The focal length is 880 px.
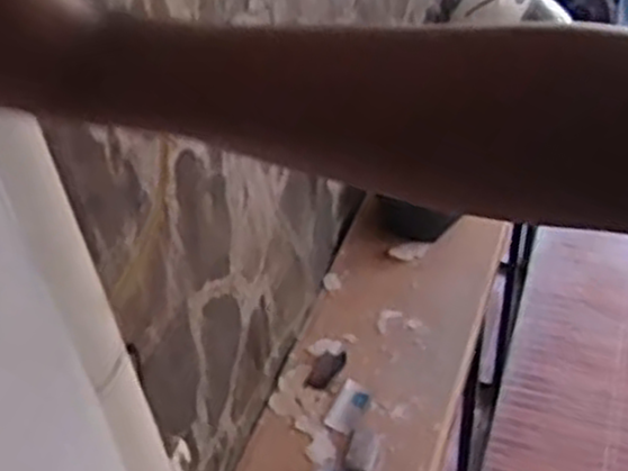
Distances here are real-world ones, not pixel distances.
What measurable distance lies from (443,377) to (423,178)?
1218mm

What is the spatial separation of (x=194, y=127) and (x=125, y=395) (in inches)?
19.38

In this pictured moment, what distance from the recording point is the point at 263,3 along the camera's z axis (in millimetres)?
1130

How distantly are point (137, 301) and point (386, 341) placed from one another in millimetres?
688

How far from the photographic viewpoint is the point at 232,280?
1.23 m

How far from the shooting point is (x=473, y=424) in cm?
271.4

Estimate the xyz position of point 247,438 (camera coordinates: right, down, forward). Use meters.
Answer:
(-0.108, 0.328, 1.403)

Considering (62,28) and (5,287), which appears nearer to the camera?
(62,28)

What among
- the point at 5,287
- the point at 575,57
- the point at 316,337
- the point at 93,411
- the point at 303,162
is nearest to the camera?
the point at 575,57

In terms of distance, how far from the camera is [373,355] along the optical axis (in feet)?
5.07

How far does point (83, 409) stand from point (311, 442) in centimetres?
82.0

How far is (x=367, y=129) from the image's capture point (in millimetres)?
360

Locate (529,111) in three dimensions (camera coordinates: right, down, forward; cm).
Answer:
(8.5, -4.8, 34.6)

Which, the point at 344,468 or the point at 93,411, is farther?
the point at 344,468

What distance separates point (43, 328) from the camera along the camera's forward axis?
56.0 cm

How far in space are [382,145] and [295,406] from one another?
115.5 centimetres

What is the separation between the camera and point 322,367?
152.3 centimetres

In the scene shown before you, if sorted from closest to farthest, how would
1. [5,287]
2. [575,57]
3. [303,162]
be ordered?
[575,57] → [303,162] → [5,287]

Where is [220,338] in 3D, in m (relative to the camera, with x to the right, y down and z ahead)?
(-0.132, 0.146, 1.228)

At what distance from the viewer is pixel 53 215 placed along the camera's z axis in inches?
26.33

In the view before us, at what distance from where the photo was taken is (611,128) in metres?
0.34

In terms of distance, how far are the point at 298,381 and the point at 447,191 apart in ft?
3.84
